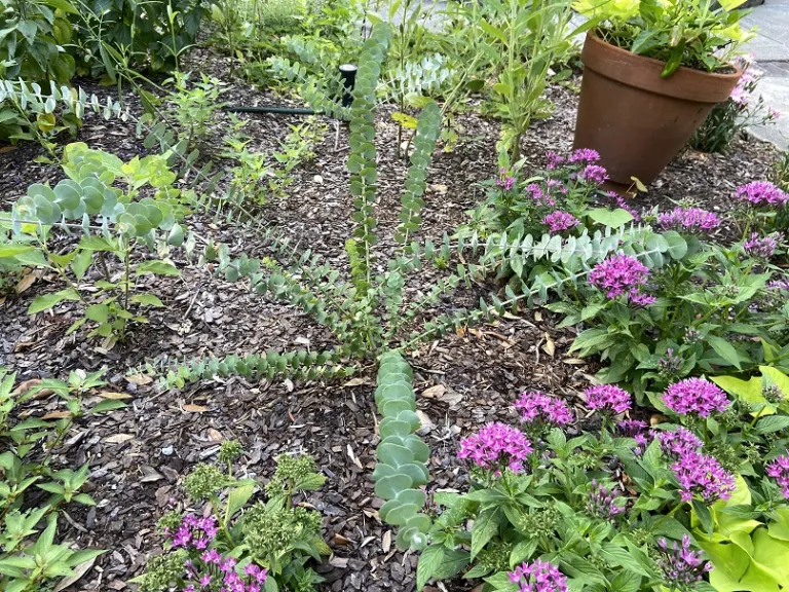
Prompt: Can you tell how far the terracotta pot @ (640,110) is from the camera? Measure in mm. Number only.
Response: 1422

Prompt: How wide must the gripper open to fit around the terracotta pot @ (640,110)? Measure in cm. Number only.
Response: 30

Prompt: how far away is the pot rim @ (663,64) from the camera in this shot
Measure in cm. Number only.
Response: 136

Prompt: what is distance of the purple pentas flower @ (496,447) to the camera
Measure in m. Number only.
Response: 0.74

